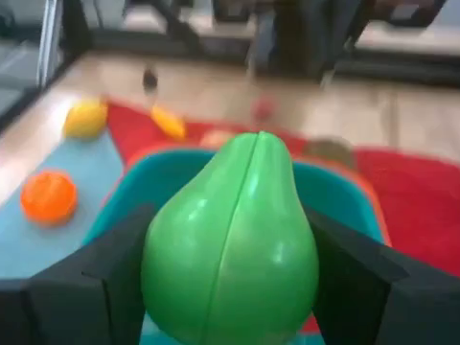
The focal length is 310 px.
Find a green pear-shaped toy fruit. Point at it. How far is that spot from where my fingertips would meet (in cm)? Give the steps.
Where the fingertips would meet: at (218, 223), depth ≈ 10.9 cm
Green pear-shaped toy fruit: at (230, 264), depth ≈ 7.4 cm
Forward = object depth − fingertip depth = 7.4 − 10.9 = -3.5 cm
Right of the fingertips ≈ 0.0 cm
Down from the fingertips ≈ 0.4 cm
Total distance = √(forward² + right² + down²) = √((-3.5)² + 0.0² + 0.4²) = 3.5 cm
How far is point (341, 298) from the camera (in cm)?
7.1
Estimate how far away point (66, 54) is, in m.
0.541
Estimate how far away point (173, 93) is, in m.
0.452
